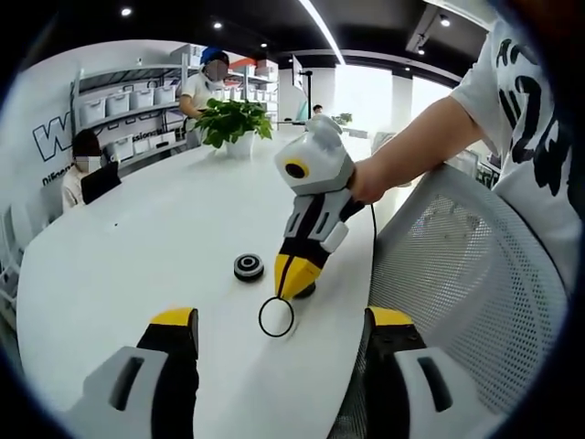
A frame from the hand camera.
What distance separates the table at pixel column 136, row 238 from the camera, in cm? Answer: About 33.4 centimeters.
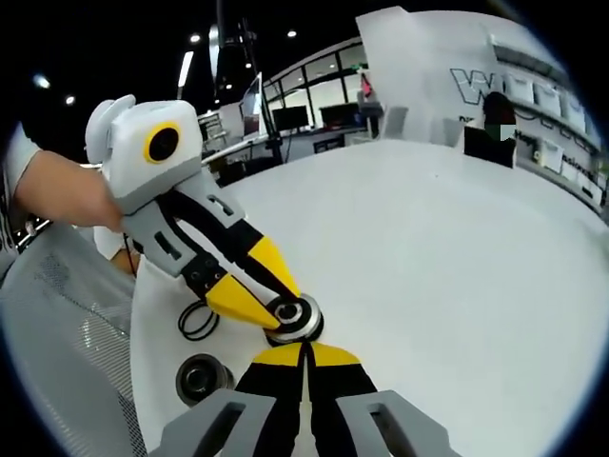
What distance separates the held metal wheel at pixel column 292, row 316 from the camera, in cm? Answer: About 13.0 centimeters.
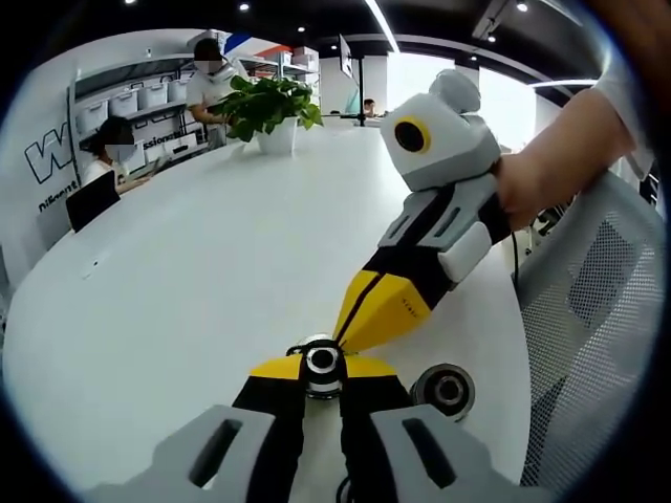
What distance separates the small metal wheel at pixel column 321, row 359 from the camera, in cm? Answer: About 12.1 centimeters.
